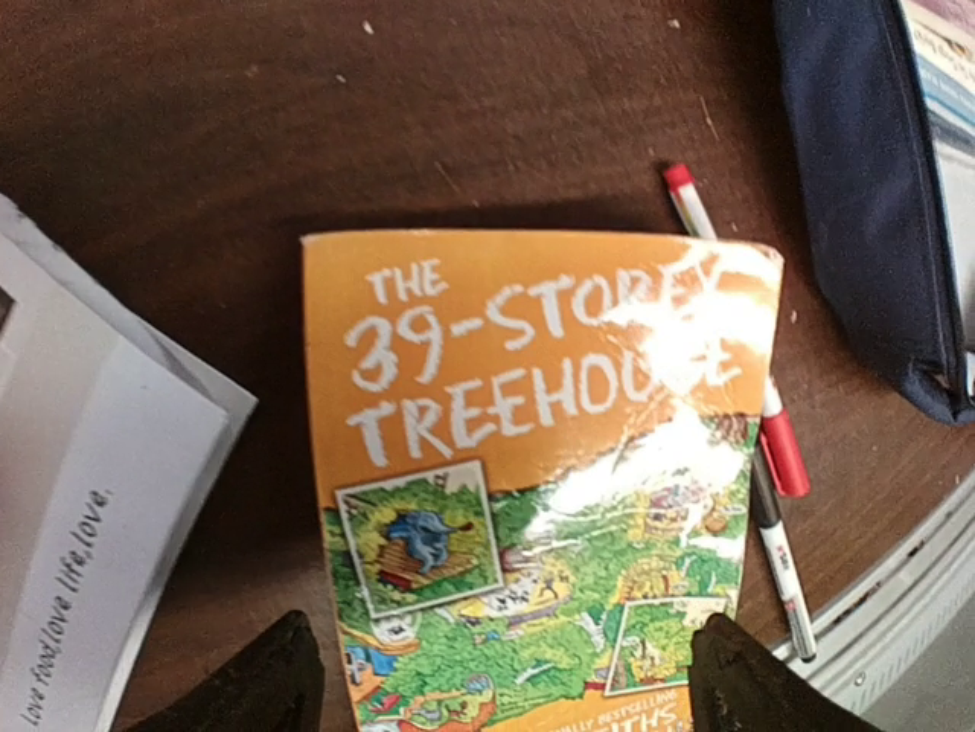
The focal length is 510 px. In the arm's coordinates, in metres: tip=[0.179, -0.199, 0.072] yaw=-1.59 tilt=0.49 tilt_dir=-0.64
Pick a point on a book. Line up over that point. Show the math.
Book: pixel (537, 400)
Where the gripper would land: (461, 572)
Error right in the image ≈ 0.020 m
Error up in the image ≈ 0.046 m
Image right, in the arm's axes = (cos(yaw), sin(yaw)) = (cos(-1.59), sin(-1.59)) = (-0.019, -1.000)
Image up, in the arm's axes = (-sin(yaw), cos(yaw)) = (1.000, -0.019)
Move = error right × image right + error up × image up = 0.020 × (-0.019, -1.000) + 0.046 × (1.000, -0.019) = (0.046, -0.021) m
Target = tip + move = (0.179, -0.199) + (0.046, -0.021) = (0.225, -0.220) m
Length of the move = √(0.046² + (-0.021)²) = 0.051 m
Lined up before moving (within 0.02 m)? 0.051 ≥ 0.02, so no
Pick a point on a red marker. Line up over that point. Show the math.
Red marker: pixel (777, 435)
Where the gripper would land: (461, 572)
Error right in the image ≈ 0.129 m
Error up in the image ≈ 0.029 m
Image right, in the arm's axes = (cos(yaw), sin(yaw)) = (cos(-1.59), sin(-1.59)) = (-0.019, -1.000)
Image up, in the arm's axes = (-sin(yaw), cos(yaw)) = (1.000, -0.019)
Move = error right × image right + error up × image up = 0.129 × (-0.019, -1.000) + 0.029 × (1.000, -0.019) = (0.027, -0.130) m
Target = tip + move = (0.179, -0.199) + (0.027, -0.130) = (0.206, -0.329) m
Length of the move = √(0.027² + (-0.130)²) = 0.133 m
Lined up before moving (within 0.02 m)? 0.133 ≥ 0.02, so no
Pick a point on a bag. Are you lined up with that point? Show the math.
Bag: pixel (878, 72)
Where the gripper would land: (461, 572)
Error right in the image ≈ 0.129 m
Error up in the image ≈ 0.157 m
Image right, in the arm's axes = (cos(yaw), sin(yaw)) = (cos(-1.59), sin(-1.59)) = (-0.019, -1.000)
Image up, in the arm's axes = (-sin(yaw), cos(yaw)) = (1.000, -0.019)
Move = error right × image right + error up × image up = 0.129 × (-0.019, -1.000) + 0.157 × (1.000, -0.019) = (0.155, -0.132) m
Target = tip + move = (0.179, -0.199) + (0.155, -0.132) = (0.334, -0.331) m
Length of the move = √(0.155² + (-0.132)²) = 0.204 m
Lined up (within 0.02 m)? 0.204 ≥ 0.02, so no
